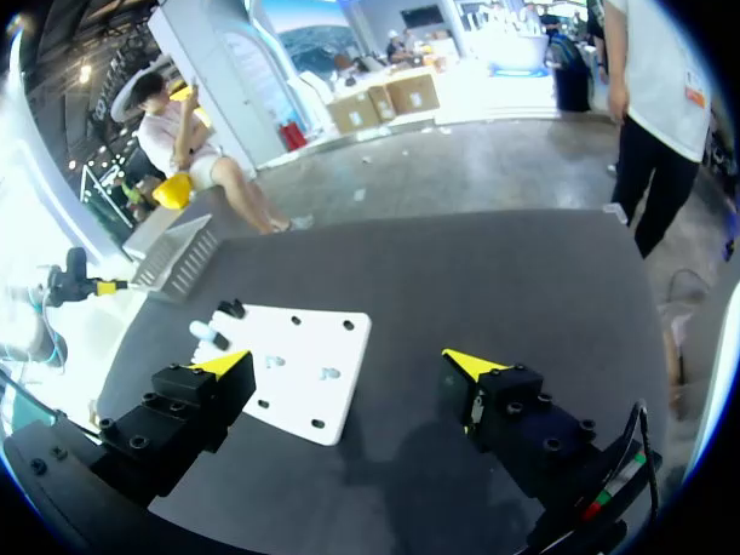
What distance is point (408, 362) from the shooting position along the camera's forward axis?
257 millimetres

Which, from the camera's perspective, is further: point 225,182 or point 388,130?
point 388,130

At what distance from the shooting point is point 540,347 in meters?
0.208

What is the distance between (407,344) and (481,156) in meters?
1.970

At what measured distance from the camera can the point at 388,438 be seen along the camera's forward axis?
21.2 centimetres

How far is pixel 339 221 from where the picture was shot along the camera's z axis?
70.08 inches

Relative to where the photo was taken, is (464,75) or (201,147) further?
(464,75)

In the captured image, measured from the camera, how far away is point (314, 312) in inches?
13.22

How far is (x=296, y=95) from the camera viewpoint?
273.2 cm

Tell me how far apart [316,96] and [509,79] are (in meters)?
2.782

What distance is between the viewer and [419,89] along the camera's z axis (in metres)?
2.270

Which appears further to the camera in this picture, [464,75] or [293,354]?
[464,75]

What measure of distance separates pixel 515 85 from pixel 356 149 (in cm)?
244.6

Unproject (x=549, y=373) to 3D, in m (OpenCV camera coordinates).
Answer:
(0.172, 0.094, 0.189)

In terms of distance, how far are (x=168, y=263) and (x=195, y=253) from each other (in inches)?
11.73

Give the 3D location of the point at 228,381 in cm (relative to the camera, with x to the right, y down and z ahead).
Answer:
(-4.9, 3.7, 7.5)

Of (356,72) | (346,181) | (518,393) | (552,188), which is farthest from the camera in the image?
(356,72)

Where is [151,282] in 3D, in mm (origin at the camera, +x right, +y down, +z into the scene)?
(-710, 28, 616)

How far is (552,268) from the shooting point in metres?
0.250

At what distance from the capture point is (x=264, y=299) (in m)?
0.392

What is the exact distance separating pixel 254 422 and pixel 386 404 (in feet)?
0.555

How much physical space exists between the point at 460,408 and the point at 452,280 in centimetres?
22.7

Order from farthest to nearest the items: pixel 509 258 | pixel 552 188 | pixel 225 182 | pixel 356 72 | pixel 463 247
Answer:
pixel 356 72 > pixel 552 188 > pixel 225 182 > pixel 463 247 > pixel 509 258
